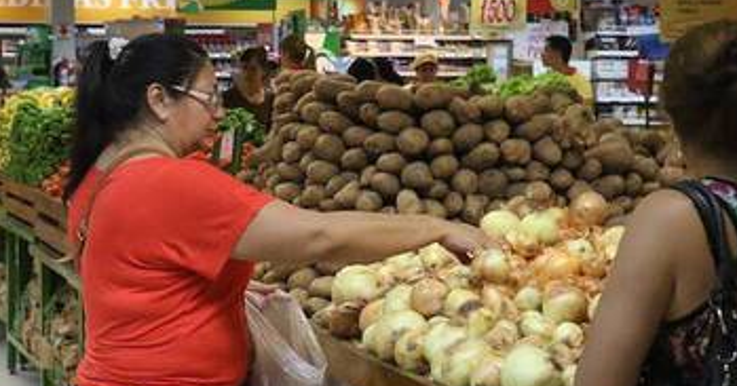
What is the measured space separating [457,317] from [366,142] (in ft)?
5.09

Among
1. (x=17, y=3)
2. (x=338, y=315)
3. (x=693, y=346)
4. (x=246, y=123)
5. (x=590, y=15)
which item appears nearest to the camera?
(x=693, y=346)

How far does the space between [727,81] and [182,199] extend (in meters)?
1.13

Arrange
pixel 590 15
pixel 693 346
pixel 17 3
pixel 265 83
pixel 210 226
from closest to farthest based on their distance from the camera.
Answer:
pixel 693 346 → pixel 210 226 → pixel 265 83 → pixel 590 15 → pixel 17 3

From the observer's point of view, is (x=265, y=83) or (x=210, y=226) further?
(x=265, y=83)

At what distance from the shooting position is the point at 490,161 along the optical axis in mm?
4954

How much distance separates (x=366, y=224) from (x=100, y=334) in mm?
590

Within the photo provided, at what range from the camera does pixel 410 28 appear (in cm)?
1987

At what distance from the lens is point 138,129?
3.23 m

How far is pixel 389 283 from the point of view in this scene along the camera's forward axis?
4055 mm

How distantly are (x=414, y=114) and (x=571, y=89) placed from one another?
816mm

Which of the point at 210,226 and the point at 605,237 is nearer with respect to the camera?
the point at 210,226

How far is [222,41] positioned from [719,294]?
2230cm

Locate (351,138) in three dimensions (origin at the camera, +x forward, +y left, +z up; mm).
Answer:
(5093, 54, 176)

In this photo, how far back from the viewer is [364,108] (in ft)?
16.7

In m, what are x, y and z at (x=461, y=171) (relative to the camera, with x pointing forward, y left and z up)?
(4.93, -0.29, 0.07)

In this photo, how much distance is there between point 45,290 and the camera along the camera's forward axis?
7716mm

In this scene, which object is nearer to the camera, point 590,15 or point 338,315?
point 338,315

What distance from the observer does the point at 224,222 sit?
3001 millimetres

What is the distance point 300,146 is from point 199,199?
86.6 inches

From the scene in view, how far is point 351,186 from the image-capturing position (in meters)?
4.93

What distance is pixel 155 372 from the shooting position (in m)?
3.10

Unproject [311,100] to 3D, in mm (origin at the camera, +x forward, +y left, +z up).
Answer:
(5303, 190, 310)
